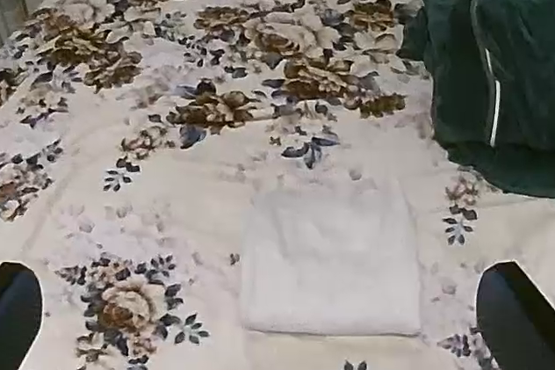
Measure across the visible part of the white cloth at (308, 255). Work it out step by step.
Actual size: about 26.2 cm
Edges: (240, 255), (418, 257)
Apparent size = sqrt((418 - 240)^2 + (257 - 255)^2) = 178 px
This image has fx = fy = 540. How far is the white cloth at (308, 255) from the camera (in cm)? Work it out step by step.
Distance from the camera = focal length * actual size / apparent size = 540 * 26.2 / 178 = 79.5 cm
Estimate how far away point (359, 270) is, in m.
0.74
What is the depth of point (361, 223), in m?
0.81
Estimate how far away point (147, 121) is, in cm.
106.3
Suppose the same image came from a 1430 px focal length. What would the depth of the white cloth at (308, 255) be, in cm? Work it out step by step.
Distance from the camera = focal length * actual size / apparent size = 1430 * 26.2 / 178 = 210.5 cm
